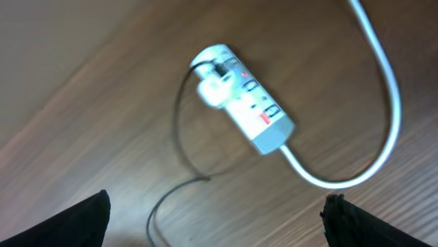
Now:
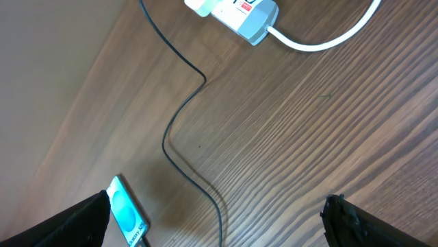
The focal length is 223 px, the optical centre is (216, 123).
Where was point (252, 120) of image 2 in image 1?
[251, 230]
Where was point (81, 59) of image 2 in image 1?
[45, 86]
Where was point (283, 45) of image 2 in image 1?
[293, 167]
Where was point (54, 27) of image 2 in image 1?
[17, 52]
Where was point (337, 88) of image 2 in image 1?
hidden
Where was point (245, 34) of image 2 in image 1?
[260, 147]
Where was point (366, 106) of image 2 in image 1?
out of view
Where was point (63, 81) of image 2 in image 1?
[14, 108]
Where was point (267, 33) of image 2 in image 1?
[279, 149]
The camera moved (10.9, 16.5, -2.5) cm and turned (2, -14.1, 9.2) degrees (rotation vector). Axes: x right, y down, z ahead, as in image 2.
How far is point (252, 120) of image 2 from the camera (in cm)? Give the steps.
In image 1: (251, 230)
Lens distortion: small
Without the rotation = (251, 230) rotated by (-2, 14.1, -9.2) degrees = (332, 237)
Disparity in y = 237 − 120 = 117 px
Pixels from centre = 237 − 123 = 114 px
Depth = (focal length × move down − pixels from centre × move ahead) / disparity = (223 × 16.5 − 114 × (-2.5)) / 117 = (3679.5 − (-285)) / 117 = 3964.5 / 117 = 33.9 cm
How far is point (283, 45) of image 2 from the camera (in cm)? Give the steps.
In image 1: (293, 167)
Lens distortion: small
Without the rotation = (293, 167) rotated by (-2, 14.1, -9.2) degrees = (370, 162)
Disparity in y = 162 − 45 = 117 px
Pixels from centre = 162 − 123 = 39 px
Depth = (focal length × move down − pixels from centre × move ahead) / disparity = (223 × 16.5 − 39 × (-2.5)) / 117 = (3679.5 − (-97.5)) / 117 = 3777 / 117 = 32.3 cm
